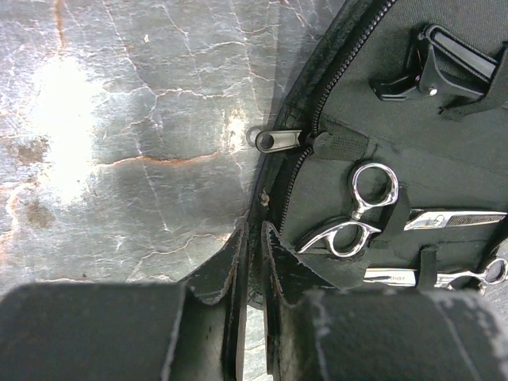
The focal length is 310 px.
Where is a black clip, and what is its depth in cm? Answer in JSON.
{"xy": [424, 81], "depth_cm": 14.1}
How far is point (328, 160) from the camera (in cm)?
15.5
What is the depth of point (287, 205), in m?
0.156
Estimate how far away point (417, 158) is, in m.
0.175
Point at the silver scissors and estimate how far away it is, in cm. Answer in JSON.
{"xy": [436, 218], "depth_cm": 19.0}
